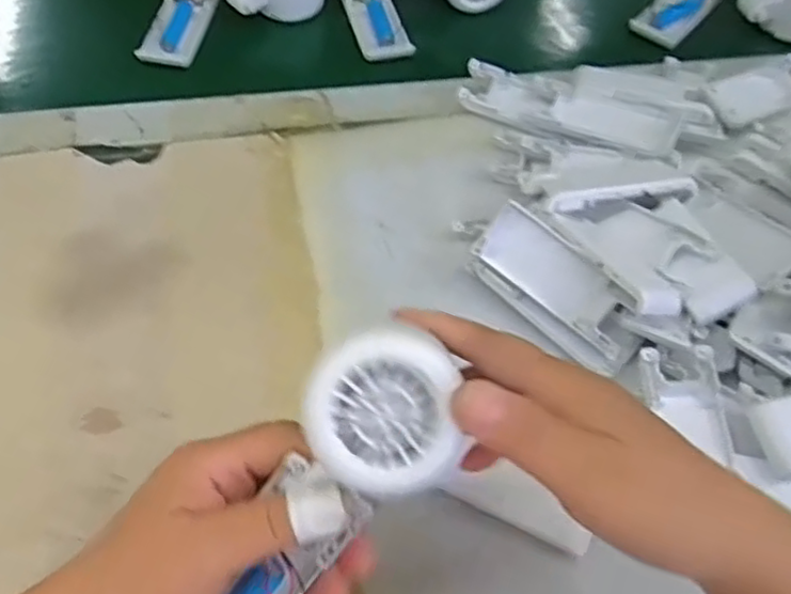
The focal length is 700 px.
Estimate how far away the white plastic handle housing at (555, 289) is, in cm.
42.1
